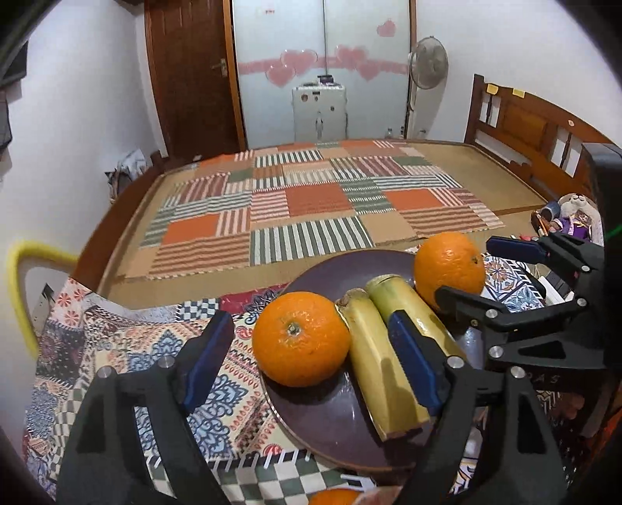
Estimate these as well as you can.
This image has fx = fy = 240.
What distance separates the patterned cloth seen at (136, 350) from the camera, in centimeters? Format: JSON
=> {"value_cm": 18.0}
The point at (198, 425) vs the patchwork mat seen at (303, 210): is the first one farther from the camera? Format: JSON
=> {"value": false}
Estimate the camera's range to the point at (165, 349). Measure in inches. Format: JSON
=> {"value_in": 7.2}
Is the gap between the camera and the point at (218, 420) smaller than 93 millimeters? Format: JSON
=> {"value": false}
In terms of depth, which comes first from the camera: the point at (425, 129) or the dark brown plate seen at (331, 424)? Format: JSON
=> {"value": "dark brown plate seen at (331, 424)"}
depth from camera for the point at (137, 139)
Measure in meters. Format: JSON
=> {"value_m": 1.610}
